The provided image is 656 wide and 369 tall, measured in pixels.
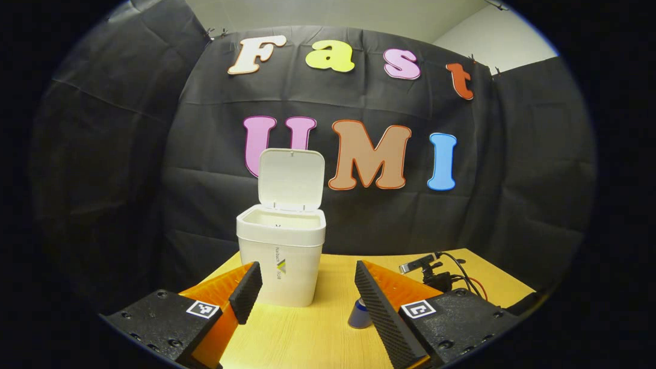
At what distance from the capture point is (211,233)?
718 millimetres

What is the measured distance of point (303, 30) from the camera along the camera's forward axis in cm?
67.3

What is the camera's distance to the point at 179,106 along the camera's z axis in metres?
0.656

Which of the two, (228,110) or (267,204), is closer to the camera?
(267,204)

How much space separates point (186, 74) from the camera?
0.617m

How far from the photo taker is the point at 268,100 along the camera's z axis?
2.262 ft

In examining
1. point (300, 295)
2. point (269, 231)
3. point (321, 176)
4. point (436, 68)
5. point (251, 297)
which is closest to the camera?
point (251, 297)

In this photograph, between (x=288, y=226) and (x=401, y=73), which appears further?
(x=401, y=73)

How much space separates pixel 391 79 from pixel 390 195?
1.896ft

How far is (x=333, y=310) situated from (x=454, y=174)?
77.2 cm

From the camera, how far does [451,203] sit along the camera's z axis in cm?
74.8

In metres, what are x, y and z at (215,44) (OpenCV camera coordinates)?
(-0.628, -0.916, 0.655)

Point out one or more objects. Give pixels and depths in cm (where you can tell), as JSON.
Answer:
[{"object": "bin", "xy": [281, 256], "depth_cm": 36.3}, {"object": "table", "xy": [311, 340]}]

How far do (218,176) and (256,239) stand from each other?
493 millimetres

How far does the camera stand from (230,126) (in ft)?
2.262

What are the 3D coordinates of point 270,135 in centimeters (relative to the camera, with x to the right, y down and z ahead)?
(-22.5, -22.0, 70.2)

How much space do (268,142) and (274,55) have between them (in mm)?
509

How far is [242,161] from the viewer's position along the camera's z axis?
2.307ft
